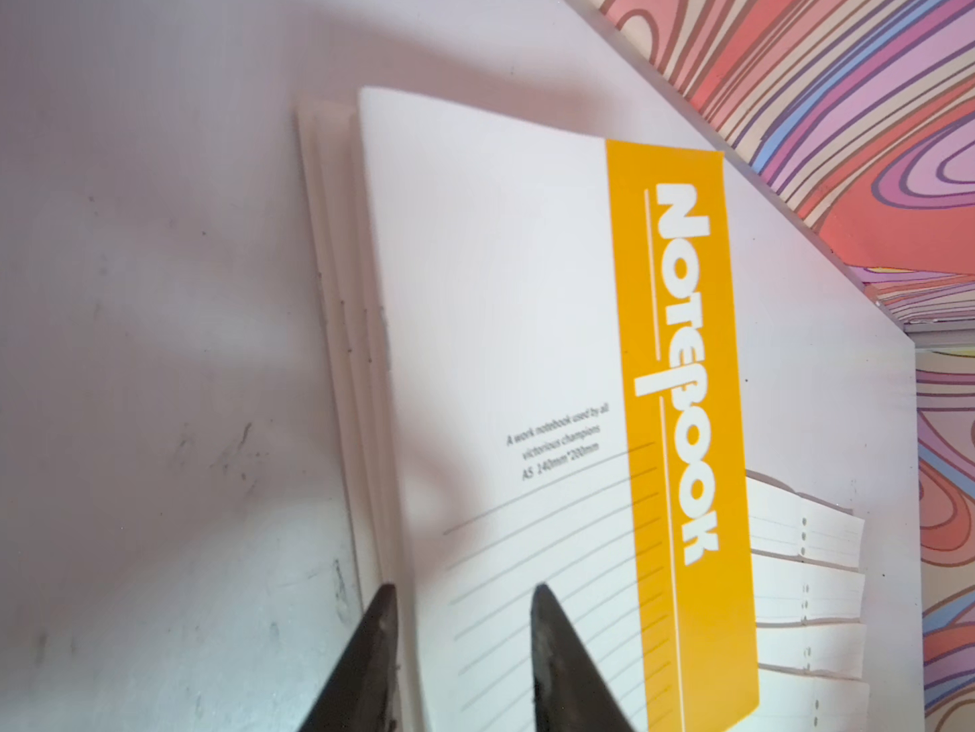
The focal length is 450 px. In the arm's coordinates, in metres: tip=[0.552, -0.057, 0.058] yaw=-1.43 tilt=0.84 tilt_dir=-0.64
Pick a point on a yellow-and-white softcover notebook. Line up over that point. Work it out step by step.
Yellow-and-white softcover notebook: at (522, 252)
Going straight down, the gripper lands at: (426, 591)
Gap right in the picture ≈ 0.027 m
Gap up in the picture ≈ 0.079 m
Picture right, in the arm's axes = (cos(yaw), sin(yaw)) = (cos(-1.43), sin(-1.43)) = (0.140, -0.990)
Picture up, in the arm's axes = (-sin(yaw), cos(yaw)) = (0.990, 0.140)
Move = gap right × picture right + gap up × picture up = 0.027 × (0.140, -0.990) + 0.079 × (0.990, 0.140) = (0.082, -0.016) m
New position = tip + move = (0.552, -0.057) + (0.082, -0.016) = (0.634, -0.073) m
Distance to move = √(0.082² + (-0.016)²) = 0.084 m
Lined up before the move (within 0.02 m)? 0.084 ≥ 0.02, so no
